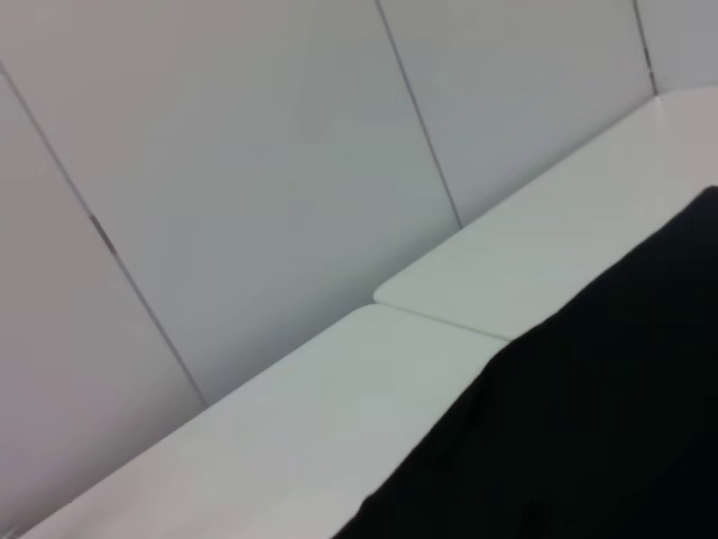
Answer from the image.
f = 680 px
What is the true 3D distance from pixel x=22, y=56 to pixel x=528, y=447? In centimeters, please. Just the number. 57
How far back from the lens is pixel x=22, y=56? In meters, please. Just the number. 0.65
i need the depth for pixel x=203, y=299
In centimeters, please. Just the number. 77
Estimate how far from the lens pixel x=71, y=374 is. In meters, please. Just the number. 0.72
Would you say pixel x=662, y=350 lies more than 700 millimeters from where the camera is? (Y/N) N.
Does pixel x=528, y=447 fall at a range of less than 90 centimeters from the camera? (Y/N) Y.
